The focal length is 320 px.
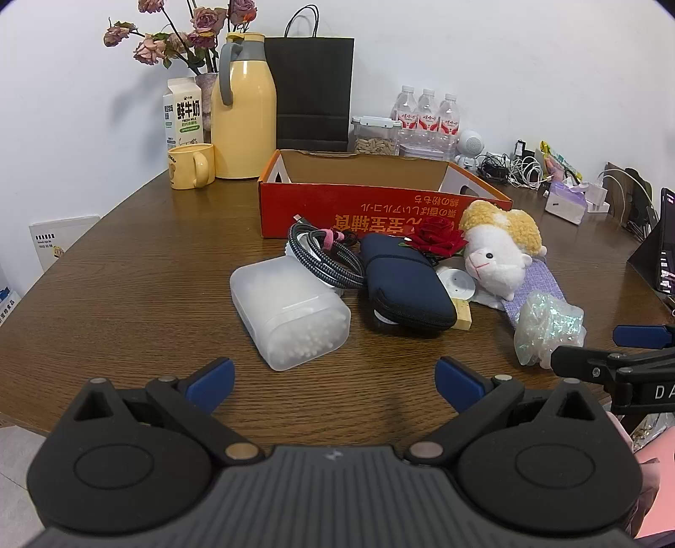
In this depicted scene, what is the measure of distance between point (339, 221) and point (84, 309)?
0.303 metres

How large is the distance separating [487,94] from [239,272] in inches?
36.10

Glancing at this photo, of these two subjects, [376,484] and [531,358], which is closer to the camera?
[376,484]

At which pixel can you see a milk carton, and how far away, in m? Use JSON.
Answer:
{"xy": [183, 110], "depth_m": 0.568}

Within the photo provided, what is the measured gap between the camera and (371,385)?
0.675ft

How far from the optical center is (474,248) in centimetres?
27.7

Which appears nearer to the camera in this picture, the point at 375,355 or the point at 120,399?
the point at 120,399

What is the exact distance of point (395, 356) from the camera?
23.0 cm

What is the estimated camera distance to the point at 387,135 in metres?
0.687

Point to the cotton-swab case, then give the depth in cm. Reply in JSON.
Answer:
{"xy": [291, 312], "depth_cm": 20.0}

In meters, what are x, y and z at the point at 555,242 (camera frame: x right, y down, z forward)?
(0.389, -0.071, 0.457)

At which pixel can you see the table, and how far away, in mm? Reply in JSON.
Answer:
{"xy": [126, 295], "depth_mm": 268}

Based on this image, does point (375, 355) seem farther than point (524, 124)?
No

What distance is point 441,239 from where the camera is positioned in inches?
11.42

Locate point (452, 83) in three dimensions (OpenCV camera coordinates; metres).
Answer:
(0.335, -0.569, 0.725)

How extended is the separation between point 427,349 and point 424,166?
43.1cm

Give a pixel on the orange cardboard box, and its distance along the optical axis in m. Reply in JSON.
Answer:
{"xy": [379, 210], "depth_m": 0.363}

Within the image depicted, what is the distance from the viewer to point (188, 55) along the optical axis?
0.536 metres

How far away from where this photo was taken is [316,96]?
64.5cm

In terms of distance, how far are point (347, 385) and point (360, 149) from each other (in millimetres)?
641

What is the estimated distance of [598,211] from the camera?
28.48 inches
